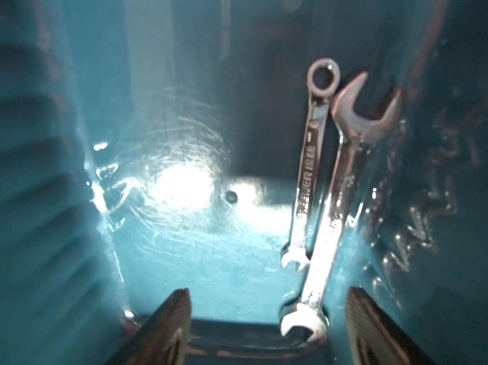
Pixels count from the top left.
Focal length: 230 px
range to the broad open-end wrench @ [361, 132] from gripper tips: 7.8 cm
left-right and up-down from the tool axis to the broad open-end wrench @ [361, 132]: 3.9 cm right, then 6.1 cm up
